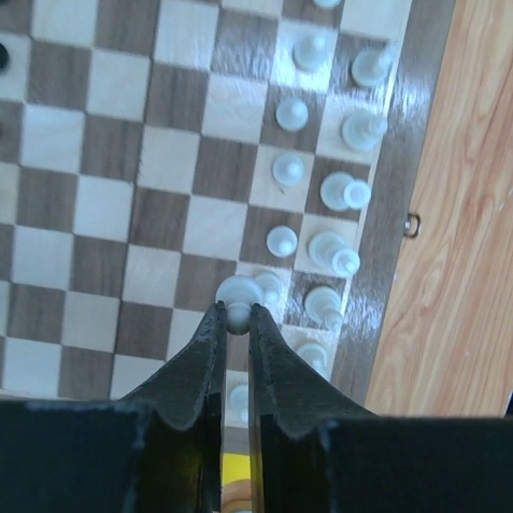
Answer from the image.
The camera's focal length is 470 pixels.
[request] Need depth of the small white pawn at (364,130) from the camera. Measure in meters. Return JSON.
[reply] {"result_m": 0.235}
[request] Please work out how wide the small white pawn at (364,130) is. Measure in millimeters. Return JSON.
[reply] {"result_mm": 21}
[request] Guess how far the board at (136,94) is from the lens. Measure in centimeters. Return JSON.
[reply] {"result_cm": 22.9}
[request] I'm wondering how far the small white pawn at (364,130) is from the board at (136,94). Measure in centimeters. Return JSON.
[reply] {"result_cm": 11.6}
